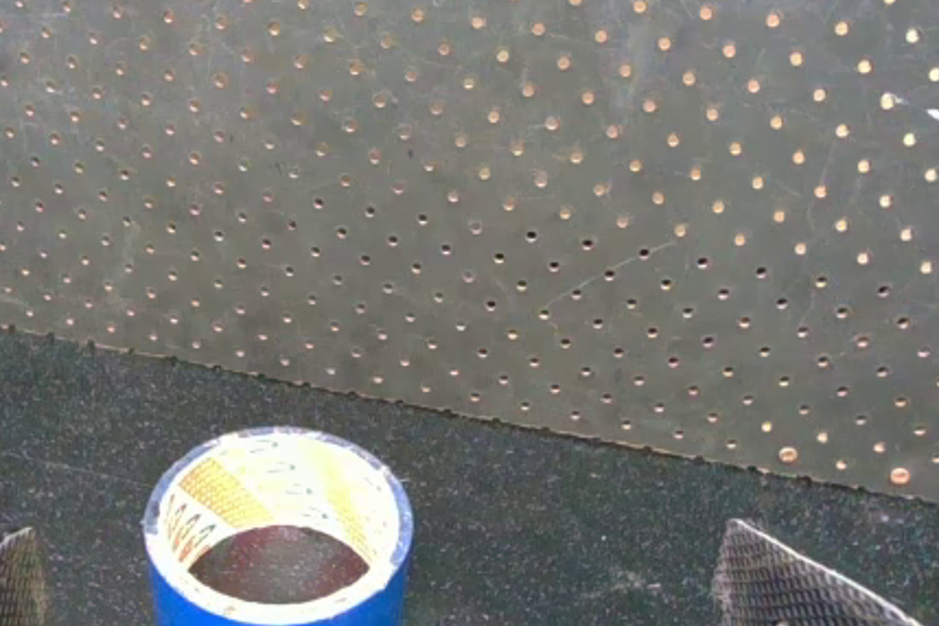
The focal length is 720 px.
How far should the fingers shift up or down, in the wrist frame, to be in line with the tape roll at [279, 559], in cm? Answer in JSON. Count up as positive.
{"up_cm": -14.9}

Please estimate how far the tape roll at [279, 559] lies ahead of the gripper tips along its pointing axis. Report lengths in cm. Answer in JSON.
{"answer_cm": 13.3}

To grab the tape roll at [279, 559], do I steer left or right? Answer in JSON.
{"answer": "left"}

